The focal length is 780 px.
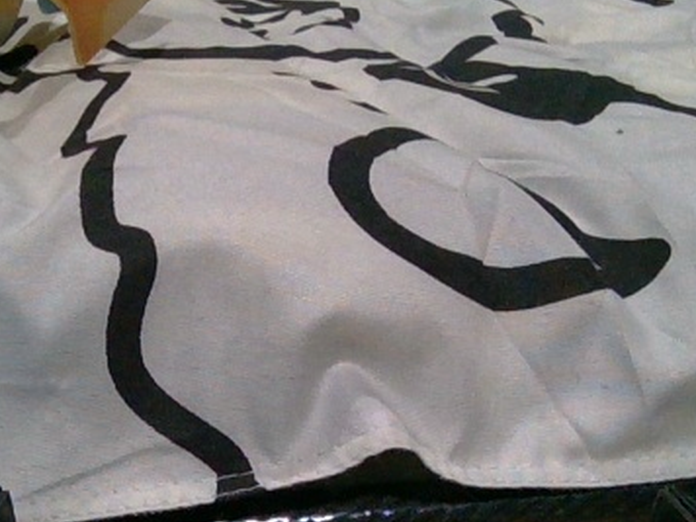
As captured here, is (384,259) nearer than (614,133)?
Yes

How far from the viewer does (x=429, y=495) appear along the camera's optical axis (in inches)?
6.18

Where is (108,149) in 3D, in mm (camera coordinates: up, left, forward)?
(26, 56, 180)

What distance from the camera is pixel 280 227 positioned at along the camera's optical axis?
0.163m

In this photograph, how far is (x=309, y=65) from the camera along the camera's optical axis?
0.287 meters

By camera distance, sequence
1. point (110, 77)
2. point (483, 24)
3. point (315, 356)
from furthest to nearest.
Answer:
point (483, 24)
point (110, 77)
point (315, 356)

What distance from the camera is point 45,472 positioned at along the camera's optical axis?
0.458 ft

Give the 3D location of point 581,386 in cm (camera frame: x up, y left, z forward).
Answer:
(-2.7, -4.9, 16.8)

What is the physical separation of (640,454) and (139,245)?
113 mm

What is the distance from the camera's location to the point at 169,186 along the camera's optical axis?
167mm

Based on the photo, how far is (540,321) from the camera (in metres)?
0.170

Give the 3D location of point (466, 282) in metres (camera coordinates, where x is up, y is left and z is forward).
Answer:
(-0.005, -0.025, 0.169)

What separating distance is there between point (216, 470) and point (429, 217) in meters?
0.073

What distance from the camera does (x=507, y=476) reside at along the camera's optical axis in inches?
6.28

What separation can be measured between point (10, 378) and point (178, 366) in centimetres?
3.2

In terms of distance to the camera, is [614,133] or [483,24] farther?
[483,24]

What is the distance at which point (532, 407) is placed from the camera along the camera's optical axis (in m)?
0.165

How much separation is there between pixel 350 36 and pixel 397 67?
0.057 meters

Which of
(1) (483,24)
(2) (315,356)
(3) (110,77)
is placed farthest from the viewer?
(1) (483,24)

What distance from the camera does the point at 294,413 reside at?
151 mm

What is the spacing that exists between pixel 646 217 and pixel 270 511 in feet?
0.387
